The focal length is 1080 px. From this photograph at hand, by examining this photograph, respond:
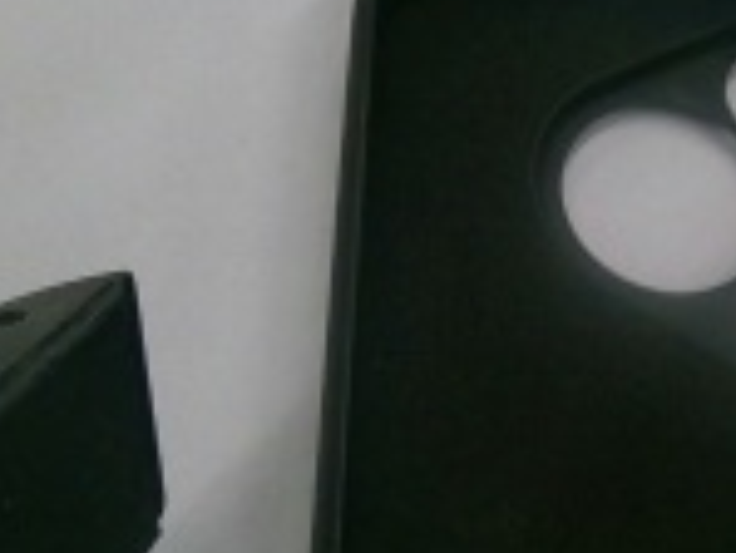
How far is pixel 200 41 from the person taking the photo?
15.3 centimetres

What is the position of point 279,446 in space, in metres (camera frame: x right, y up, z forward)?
(-0.010, -0.020, 0.127)

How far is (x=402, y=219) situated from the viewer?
137 millimetres

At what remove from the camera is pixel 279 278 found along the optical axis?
0.136 m

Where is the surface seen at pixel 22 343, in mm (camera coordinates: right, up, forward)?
(-24, -5, 82)

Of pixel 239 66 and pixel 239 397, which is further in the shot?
pixel 239 66

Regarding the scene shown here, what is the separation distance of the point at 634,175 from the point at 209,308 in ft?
0.192

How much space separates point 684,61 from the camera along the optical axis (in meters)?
0.150

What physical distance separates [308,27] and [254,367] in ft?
0.168

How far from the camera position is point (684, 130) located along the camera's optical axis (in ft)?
0.483

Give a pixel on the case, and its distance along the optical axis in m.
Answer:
(669,496), 0.121 m

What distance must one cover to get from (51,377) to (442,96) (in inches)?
3.09

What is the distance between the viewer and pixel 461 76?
0.146 m

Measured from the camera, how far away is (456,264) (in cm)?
13.4

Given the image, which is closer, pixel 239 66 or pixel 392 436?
pixel 392 436

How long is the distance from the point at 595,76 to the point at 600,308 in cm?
3.5

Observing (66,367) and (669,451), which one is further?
(669,451)

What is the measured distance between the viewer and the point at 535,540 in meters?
0.119
